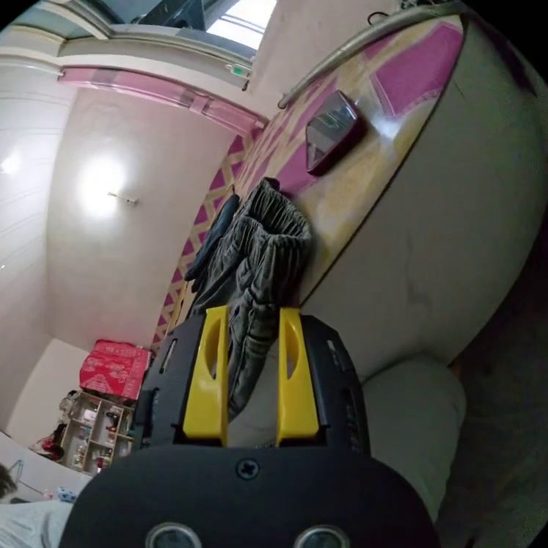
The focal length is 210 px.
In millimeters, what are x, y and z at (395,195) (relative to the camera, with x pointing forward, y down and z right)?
(132, -58, 86)

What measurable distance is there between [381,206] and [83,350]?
408.1 centimetres

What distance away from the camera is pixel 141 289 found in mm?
2167

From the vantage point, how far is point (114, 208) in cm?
169.1

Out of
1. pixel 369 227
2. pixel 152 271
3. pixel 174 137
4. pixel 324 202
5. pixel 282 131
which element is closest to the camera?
pixel 369 227

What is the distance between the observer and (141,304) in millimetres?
2254

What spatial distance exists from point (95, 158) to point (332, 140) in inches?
94.09

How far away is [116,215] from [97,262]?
656mm

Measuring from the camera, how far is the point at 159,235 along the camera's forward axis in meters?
1.943

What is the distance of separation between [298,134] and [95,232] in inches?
93.76

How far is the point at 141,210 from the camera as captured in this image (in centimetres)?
178.6

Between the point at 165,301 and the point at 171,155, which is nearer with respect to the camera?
the point at 171,155

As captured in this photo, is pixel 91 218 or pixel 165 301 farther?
pixel 165 301

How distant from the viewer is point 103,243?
1811mm

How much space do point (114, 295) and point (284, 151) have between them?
267.0cm

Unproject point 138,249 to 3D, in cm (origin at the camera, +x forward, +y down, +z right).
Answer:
(195.2, -31.1, -145.2)

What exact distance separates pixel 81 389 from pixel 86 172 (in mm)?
2771

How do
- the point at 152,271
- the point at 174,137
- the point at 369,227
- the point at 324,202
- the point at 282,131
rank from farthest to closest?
the point at 152,271 → the point at 174,137 → the point at 282,131 → the point at 324,202 → the point at 369,227

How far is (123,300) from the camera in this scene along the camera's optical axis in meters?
2.171

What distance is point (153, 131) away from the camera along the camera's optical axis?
1.481 m

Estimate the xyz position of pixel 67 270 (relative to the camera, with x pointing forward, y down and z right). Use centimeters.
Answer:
(179.1, -17.4, -257.2)

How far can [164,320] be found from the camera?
2417 millimetres

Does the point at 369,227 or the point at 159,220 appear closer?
the point at 369,227
